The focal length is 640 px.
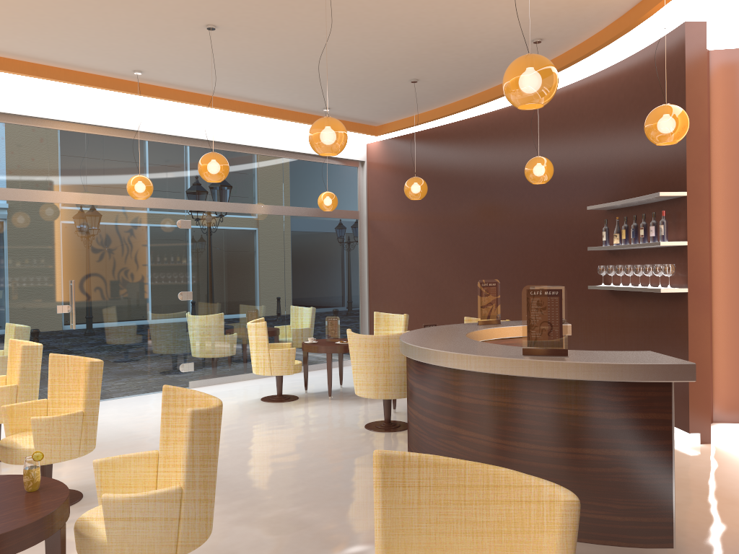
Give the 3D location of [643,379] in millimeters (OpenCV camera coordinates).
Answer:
(1456, 547, 3403)

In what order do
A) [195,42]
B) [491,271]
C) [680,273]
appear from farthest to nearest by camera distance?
1. [491,271]
2. [195,42]
3. [680,273]

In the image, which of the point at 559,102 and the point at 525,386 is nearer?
the point at 525,386

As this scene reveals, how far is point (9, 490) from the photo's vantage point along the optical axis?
280 centimetres

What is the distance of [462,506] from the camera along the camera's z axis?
6.81ft

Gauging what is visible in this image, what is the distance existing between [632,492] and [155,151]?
288 inches

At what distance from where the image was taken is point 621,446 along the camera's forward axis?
3.48 meters

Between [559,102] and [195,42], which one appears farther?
[559,102]

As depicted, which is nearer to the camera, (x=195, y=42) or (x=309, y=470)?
(x=309, y=470)

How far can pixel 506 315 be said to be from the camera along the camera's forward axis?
8723 millimetres

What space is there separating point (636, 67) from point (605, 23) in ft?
1.99

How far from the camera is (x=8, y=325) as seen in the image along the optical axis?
24.5 feet

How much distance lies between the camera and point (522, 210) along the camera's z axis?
332 inches

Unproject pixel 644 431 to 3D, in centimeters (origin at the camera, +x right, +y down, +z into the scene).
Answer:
(149, 83, 345)

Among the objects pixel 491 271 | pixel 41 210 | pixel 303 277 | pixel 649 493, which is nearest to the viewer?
pixel 649 493

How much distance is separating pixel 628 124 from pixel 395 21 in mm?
2667

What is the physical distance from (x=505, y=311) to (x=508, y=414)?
512cm

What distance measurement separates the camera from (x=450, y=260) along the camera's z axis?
961 cm

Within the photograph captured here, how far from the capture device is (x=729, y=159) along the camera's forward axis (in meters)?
6.49

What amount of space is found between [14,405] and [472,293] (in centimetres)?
618

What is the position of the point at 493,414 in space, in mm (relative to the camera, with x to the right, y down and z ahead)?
(741, 818, 3810)

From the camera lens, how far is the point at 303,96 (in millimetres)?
8709

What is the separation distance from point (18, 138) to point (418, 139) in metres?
5.56
